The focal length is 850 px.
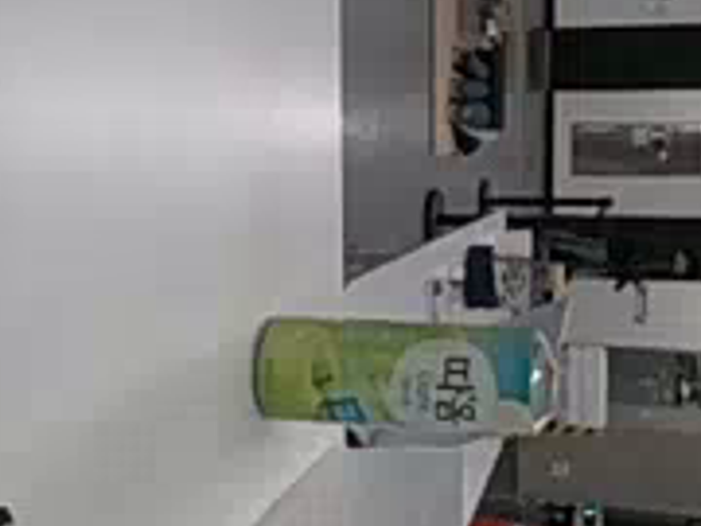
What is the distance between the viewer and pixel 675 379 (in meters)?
9.201

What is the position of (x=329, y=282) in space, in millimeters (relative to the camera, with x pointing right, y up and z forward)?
(-13, -12, 556)

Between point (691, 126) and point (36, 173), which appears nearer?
point (36, 173)

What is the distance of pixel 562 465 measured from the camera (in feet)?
25.767

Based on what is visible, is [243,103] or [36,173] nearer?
[36,173]

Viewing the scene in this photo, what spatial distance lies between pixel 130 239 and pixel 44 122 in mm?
65

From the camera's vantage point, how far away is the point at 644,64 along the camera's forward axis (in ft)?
28.397

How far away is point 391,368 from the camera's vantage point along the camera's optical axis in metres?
0.427

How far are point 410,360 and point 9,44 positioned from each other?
23.9 centimetres

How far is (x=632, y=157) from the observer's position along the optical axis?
8.928 meters

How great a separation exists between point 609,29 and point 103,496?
9.232 meters

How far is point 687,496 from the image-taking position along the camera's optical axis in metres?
7.557

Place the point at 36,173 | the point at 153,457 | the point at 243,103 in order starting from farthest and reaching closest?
the point at 243,103 → the point at 153,457 → the point at 36,173

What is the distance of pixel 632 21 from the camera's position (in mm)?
8516

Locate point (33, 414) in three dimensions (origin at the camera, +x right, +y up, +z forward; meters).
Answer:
(-0.103, -0.049, 0.290)

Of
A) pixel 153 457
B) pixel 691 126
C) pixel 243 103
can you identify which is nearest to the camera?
pixel 153 457

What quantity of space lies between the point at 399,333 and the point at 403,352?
0.013m

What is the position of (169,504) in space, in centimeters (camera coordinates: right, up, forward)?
(-7.6, -10.3, 37.6)

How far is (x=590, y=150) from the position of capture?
9.092 m

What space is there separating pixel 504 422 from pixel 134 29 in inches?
9.72

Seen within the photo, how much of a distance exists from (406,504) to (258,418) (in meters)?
0.097

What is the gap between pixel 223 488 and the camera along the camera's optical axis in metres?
0.428
